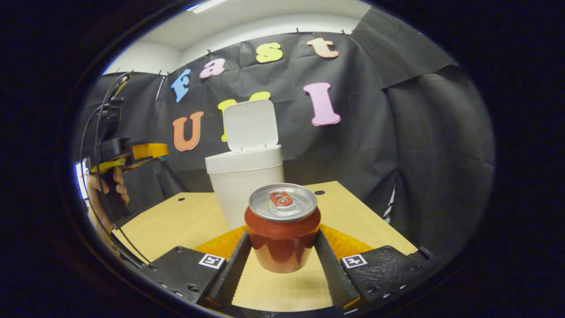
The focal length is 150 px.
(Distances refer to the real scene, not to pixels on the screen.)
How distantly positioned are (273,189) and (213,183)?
26.5cm

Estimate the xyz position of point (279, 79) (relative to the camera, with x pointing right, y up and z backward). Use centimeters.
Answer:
(-3.0, 60.3, -73.8)

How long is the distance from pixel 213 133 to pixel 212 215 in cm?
57.4

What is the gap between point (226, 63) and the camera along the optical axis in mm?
732

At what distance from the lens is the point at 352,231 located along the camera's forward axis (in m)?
0.334

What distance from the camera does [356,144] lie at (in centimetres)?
73.2

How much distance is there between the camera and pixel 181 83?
761mm

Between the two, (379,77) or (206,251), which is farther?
(379,77)

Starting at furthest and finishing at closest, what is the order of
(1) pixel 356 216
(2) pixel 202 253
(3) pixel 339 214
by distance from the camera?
(3) pixel 339 214, (1) pixel 356 216, (2) pixel 202 253

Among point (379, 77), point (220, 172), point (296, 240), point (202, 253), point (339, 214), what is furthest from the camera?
point (379, 77)

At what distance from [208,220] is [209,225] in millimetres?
44

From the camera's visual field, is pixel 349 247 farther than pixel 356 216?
No

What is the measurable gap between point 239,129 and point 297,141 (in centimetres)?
37.4

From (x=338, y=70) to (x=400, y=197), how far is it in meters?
0.969

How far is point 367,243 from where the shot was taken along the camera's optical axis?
0.261 m

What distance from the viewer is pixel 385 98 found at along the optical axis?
599 millimetres

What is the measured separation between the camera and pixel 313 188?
0.745 m

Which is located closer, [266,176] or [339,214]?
[266,176]

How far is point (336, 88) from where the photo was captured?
26.39 inches

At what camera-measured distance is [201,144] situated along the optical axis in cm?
81.8

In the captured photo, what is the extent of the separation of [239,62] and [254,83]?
11.92 inches

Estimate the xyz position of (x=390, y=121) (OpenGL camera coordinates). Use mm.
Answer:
(629, 287, -621)

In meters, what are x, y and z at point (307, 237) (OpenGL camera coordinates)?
(0.019, -0.068, -0.099)
